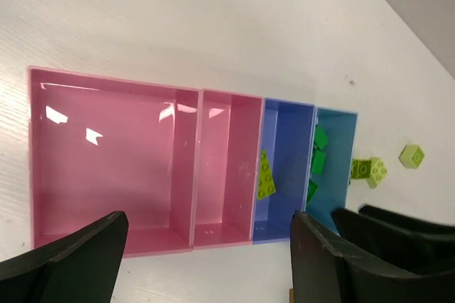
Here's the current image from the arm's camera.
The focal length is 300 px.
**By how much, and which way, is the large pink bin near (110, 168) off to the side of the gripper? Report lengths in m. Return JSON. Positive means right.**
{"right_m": -0.107}

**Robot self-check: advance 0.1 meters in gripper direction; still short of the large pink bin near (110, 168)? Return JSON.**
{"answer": true}

